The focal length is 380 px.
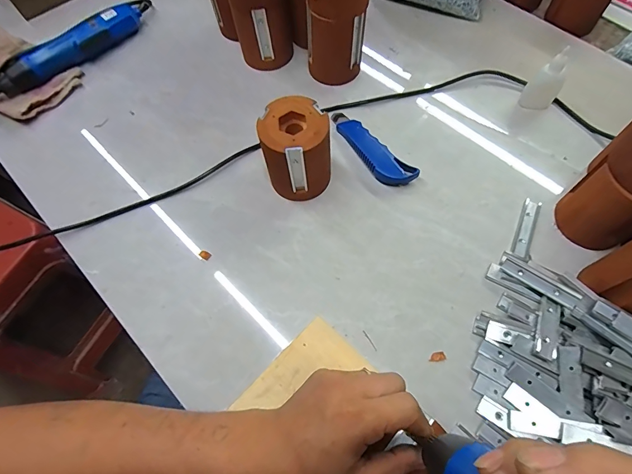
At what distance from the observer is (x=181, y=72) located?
59.1 cm

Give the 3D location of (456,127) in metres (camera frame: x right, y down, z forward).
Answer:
(0.195, -0.151, 0.517)

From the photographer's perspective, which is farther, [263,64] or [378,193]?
[263,64]

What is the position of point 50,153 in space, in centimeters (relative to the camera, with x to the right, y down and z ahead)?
(-37.5, -11.9, 54.4)

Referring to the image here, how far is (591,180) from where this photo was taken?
39.1 cm

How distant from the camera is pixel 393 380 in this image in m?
0.279

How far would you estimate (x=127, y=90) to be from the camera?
58.2cm

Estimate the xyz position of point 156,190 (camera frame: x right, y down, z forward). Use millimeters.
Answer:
(-210, -61, 503)

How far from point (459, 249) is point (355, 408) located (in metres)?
0.266

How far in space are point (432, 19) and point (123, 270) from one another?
0.597 metres

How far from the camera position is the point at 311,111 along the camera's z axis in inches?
16.38

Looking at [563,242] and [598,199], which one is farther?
[563,242]

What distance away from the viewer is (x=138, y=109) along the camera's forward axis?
0.569 metres

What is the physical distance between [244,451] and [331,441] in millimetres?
63

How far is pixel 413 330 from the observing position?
1.331 feet

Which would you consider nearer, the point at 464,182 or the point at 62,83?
the point at 464,182

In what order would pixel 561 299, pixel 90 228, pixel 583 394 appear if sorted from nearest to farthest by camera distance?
1. pixel 583 394
2. pixel 561 299
3. pixel 90 228

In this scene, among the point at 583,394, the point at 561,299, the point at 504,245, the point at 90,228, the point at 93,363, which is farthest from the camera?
the point at 93,363

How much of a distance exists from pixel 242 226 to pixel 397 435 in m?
0.294

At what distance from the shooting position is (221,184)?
0.498 m

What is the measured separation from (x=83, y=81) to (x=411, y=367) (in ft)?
2.067

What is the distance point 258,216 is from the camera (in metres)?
0.478

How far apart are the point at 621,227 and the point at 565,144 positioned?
0.555 feet
